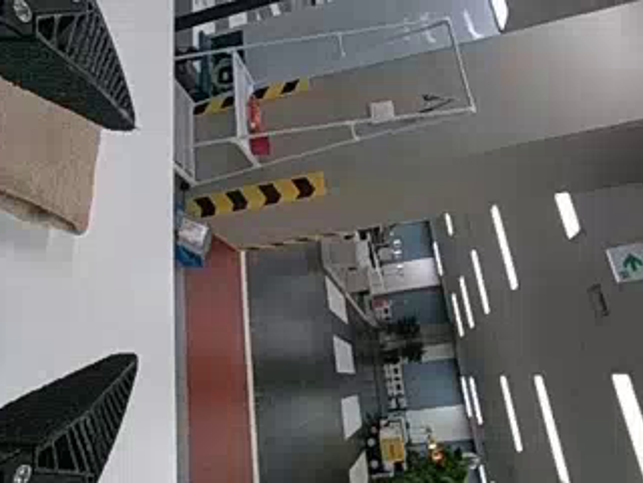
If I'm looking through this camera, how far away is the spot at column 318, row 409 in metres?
4.99m

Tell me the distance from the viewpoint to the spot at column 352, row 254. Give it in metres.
7.26m

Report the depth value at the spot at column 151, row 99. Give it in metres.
0.59m

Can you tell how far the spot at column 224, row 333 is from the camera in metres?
2.72m

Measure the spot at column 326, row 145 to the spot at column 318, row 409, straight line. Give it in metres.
3.58m

